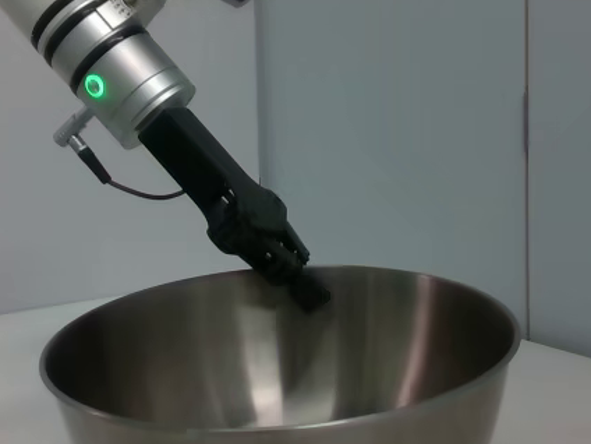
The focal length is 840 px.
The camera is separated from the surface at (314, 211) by 0.89 m.
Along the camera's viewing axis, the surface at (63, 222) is 0.86 m out.
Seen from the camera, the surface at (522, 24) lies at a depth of 0.61 m.
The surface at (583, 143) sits 0.57 m from the camera.
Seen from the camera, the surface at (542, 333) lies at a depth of 0.62 m.
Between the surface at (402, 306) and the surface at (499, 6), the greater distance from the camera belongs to the surface at (499, 6).
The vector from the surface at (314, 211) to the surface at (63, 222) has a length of 0.26 m.
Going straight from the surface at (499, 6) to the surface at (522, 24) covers 0.03 m.
